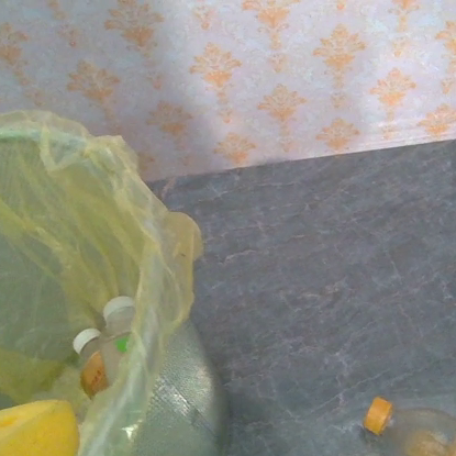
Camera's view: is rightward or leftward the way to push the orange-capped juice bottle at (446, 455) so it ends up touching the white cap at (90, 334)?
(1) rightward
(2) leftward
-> (2) leftward
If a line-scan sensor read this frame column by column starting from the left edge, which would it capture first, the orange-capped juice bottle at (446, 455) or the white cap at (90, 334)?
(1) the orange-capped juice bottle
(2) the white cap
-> (2) the white cap
